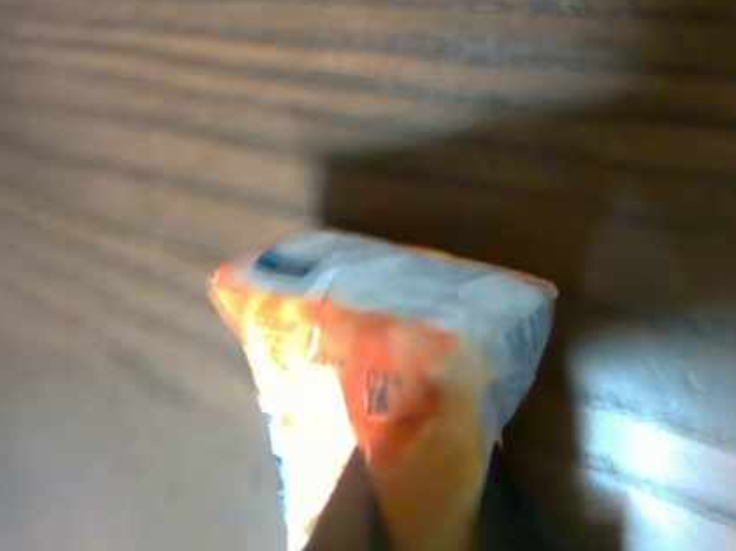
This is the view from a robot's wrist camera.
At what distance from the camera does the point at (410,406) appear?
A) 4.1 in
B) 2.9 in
B
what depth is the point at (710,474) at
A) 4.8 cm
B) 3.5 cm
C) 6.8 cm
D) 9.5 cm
D
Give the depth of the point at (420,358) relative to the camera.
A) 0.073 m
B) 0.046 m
A
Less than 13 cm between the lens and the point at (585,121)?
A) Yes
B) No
A
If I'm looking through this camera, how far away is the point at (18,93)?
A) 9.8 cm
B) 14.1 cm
B
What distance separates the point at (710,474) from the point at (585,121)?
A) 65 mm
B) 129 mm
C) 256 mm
A
